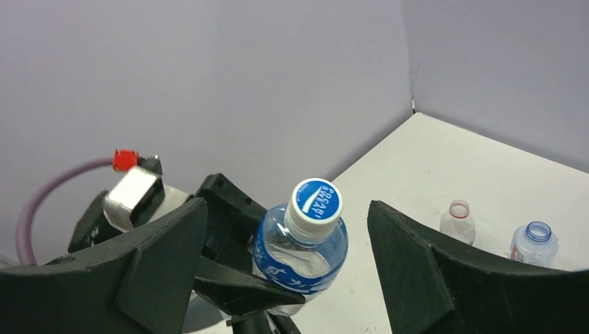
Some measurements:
### What's the left-right separation from the fingertips to the bottle near x=301, y=234? Use cm. Tell me briefly.
0.9 centimeters to the right or so.

### how far away is the bottle near x=301, y=234 from the camera in this shot
Use cm. Tell me briefly.
Estimated at 18.0 centimeters.

